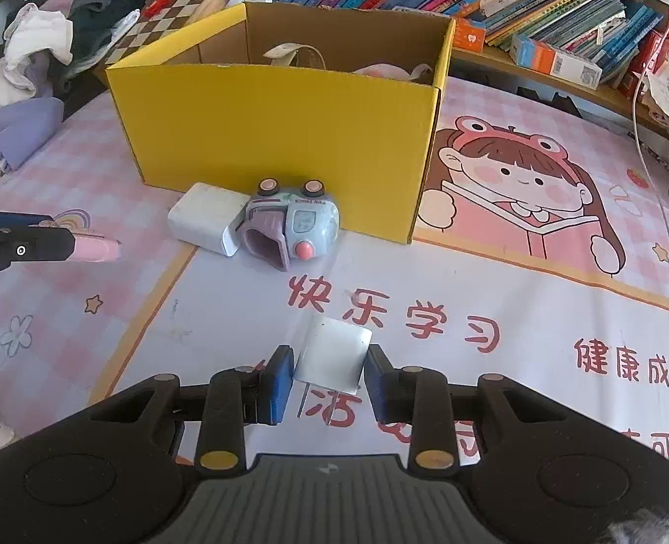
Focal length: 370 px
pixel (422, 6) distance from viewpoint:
0.459 m
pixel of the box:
(290, 126)
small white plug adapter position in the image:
(334, 355)
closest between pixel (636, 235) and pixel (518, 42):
pixel (636, 235)
